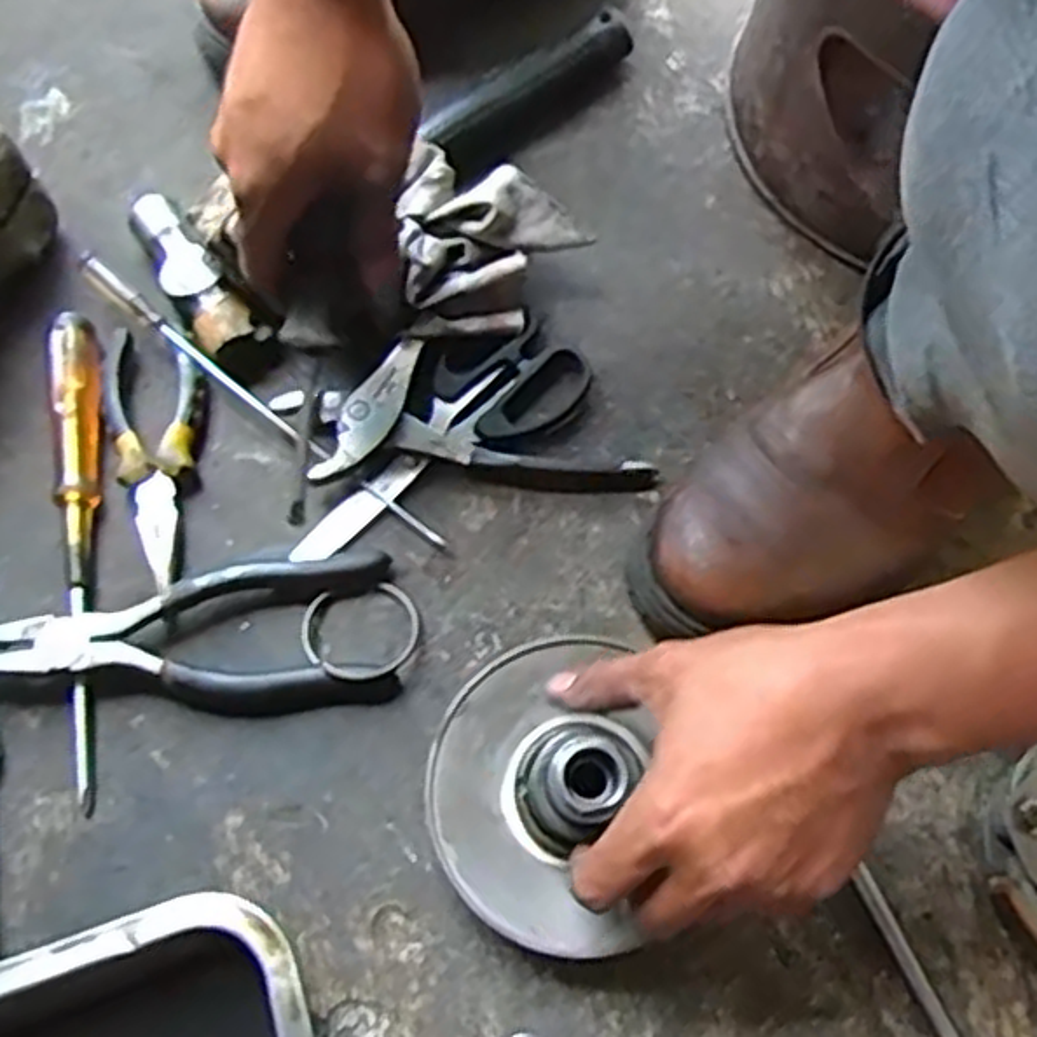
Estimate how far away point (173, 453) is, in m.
0.516
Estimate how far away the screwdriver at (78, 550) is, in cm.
50.4
